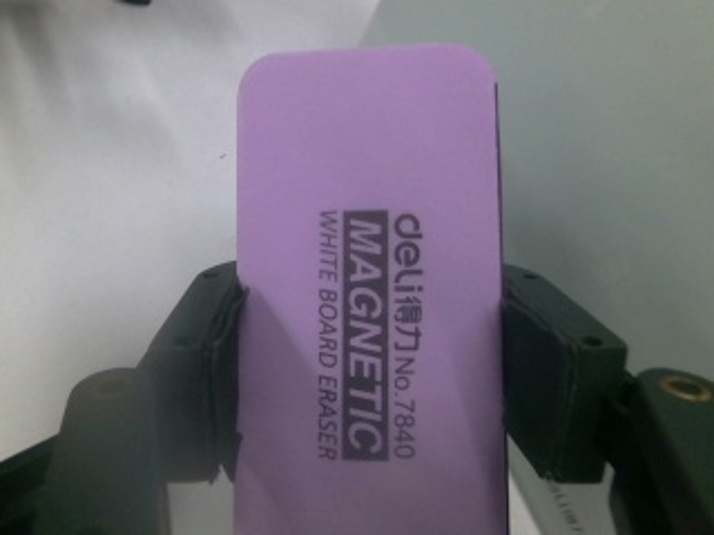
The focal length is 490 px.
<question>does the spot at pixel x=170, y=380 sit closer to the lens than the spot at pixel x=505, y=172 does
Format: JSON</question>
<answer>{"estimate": true}</answer>
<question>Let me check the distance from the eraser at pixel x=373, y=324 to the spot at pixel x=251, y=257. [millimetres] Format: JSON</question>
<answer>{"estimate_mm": 26}</answer>
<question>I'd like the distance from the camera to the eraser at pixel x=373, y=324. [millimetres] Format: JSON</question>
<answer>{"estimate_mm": 88}</answer>
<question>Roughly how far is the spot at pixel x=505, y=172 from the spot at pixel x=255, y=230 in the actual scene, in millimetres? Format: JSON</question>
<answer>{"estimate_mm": 98}</answer>
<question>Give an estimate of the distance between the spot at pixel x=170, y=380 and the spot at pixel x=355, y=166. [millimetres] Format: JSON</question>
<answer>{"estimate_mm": 49}</answer>
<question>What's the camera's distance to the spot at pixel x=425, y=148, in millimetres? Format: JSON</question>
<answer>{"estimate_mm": 90}</answer>
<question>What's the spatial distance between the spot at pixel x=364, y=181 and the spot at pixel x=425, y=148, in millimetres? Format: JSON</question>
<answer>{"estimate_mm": 12}</answer>
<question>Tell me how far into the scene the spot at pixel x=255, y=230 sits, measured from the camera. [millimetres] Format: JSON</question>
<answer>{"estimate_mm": 90}</answer>
